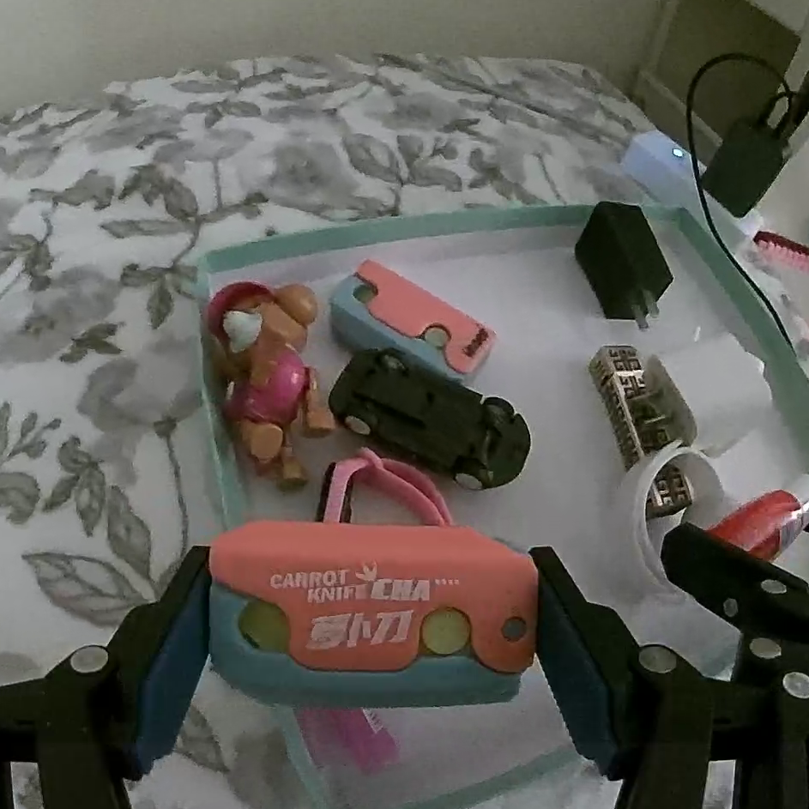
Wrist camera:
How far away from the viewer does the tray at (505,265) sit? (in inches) 10.3
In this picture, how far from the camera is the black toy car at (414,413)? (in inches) 7.3
